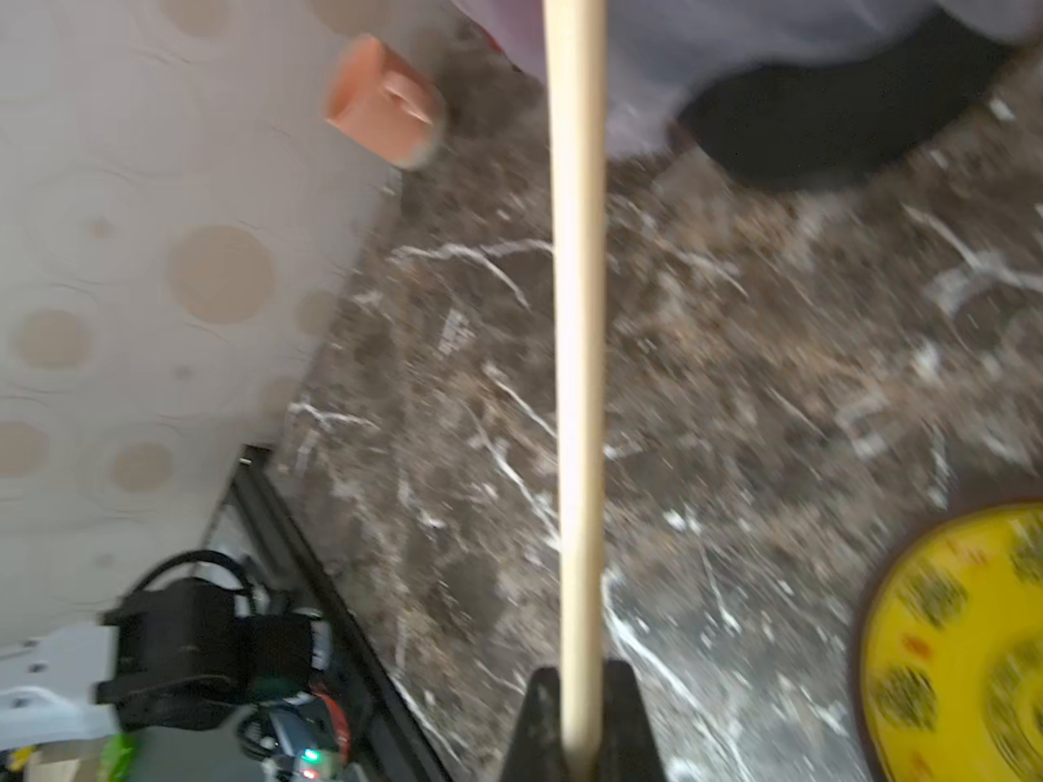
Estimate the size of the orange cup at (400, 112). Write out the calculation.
Physical size ≈ 12.3 cm
Edges: (336, 70), (440, 139)
Size in the image = √((440 - 336)² + (139 - 70)²) = 125 px
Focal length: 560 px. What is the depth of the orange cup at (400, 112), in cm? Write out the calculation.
Distance from the camera = focal length · physical size / size in the image = 560 · 12.3 / 125 = 55.1 cm
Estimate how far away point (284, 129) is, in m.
0.627
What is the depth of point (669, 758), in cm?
29.0
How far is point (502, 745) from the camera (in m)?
0.355
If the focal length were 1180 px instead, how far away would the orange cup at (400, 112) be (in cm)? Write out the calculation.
Distance from the camera = focal length · physical size / size in the image = 1180 · 12.3 / 125 = 116.1 cm
